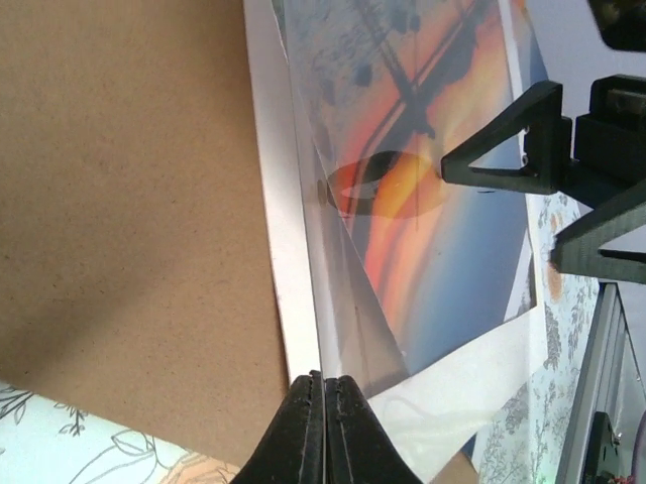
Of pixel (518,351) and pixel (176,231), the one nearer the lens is pixel (176,231).
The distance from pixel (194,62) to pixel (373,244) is four inches.
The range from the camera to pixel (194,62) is six inches.
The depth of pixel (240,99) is six inches.
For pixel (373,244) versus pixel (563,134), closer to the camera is pixel (373,244).
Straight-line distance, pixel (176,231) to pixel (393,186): five inches.
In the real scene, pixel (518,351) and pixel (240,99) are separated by eleven inches, point to point.
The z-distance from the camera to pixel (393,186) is nine inches.
